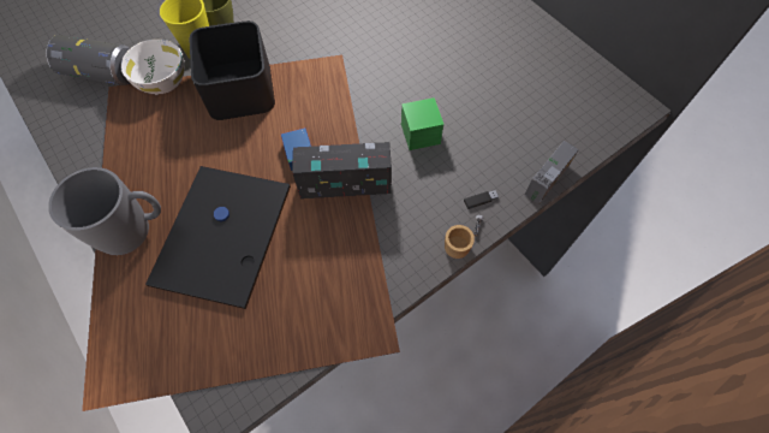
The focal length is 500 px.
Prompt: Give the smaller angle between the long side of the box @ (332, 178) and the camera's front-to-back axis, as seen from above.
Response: 87 degrees

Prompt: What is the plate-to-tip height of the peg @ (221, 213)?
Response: 0.6 centimeters

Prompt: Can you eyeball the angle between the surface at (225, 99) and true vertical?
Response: 0 degrees

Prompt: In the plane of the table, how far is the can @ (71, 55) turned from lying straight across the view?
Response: 12 degrees

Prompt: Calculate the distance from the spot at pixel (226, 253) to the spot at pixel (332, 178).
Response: 18.4 centimeters

